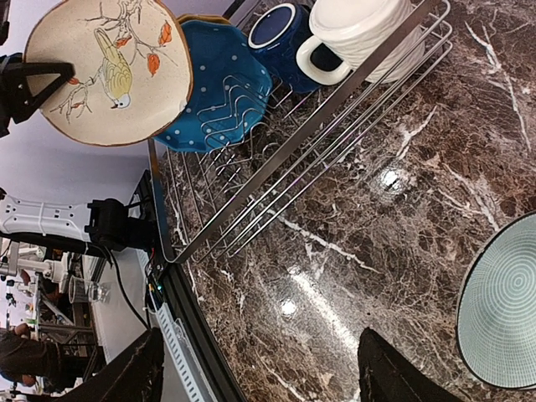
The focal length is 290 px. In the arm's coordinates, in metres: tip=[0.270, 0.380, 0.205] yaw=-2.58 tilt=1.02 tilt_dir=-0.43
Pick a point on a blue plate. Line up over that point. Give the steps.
Blue plate: pixel (228, 102)
Spot straight below the gripper: (403, 311)
Offset right in the image ~ -0.177 m
Offset up in the image ~ 0.282 m
Image right, in the arm's axes = (cos(yaw), sin(yaw)) = (cos(-2.58), sin(-2.58)) = (-0.846, -0.533)
Image up, in the arm's axes = (-sin(yaw), cos(yaw)) = (0.533, -0.846)
Move = offset right * image right + offset up * image up = -0.177 * (-0.846, -0.533) + 0.282 * (0.533, -0.846) = (0.300, -0.144) m
New position = tip + move = (0.270, 0.380) + (0.300, -0.144) = (0.570, 0.236) m
Distance to move = sqrt(0.300**2 + (-0.144)**2) = 0.333 m
Lined up before the move (within 0.02 m)? 0.333 >= 0.02, so no
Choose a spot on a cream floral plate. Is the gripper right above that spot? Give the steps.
Cream floral plate: pixel (129, 90)
Spot straight below the gripper: (403, 311)
Offset right in the image ~ -0.195 m
Offset up in the image ~ 0.238 m
Image right, in the arm's axes = (cos(yaw), sin(yaw)) = (cos(-2.58), sin(-2.58)) = (-0.846, -0.533)
Image up, in the arm's axes = (-sin(yaw), cos(yaw)) = (0.533, -0.846)
Move = offset right * image right + offset up * image up = -0.195 * (-0.846, -0.533) + 0.238 * (0.533, -0.846) = (0.292, -0.097) m
New position = tip + move = (0.270, 0.380) + (0.292, -0.097) = (0.562, 0.283) m
Distance to move = sqrt(0.292**2 + (-0.097)**2) = 0.308 m
Lined up (within 0.02 m)? 0.308 >= 0.02, so no
